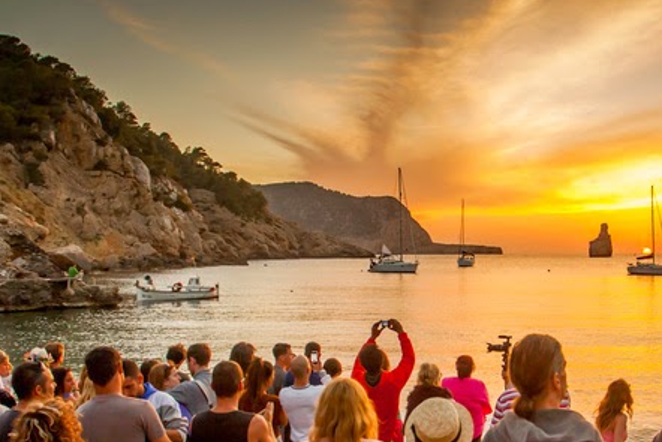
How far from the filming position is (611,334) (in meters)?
39.0

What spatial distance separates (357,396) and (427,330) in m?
41.6

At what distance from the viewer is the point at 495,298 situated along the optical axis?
74.3 m

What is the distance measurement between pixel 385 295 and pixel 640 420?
206 feet

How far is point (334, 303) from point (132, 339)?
98.9ft

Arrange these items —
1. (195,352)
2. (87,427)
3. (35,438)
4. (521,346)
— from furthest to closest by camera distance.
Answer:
1. (195,352)
2. (87,427)
3. (35,438)
4. (521,346)

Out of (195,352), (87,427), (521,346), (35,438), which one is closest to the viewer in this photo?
(521,346)

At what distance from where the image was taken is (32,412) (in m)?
4.47

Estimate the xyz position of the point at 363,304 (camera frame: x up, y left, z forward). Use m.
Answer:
(-7.76, -3.16, 65.53)

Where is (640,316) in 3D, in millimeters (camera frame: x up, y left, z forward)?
(-6934, -22377, 49505)

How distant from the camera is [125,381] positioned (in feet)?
23.7

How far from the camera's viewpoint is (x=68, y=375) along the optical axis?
975 cm

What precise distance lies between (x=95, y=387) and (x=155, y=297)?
57.8 m

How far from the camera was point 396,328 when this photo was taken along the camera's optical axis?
8.84 meters

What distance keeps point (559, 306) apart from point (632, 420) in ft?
158

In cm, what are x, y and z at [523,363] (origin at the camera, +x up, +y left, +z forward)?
(-64, -85, 310)

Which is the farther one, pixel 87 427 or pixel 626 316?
pixel 626 316

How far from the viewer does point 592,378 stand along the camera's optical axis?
2440 centimetres

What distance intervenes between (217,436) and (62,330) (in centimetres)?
4058

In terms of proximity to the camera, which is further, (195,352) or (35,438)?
(195,352)

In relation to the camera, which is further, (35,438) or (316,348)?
(316,348)

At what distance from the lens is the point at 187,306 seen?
2394 inches

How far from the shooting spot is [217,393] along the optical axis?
556cm
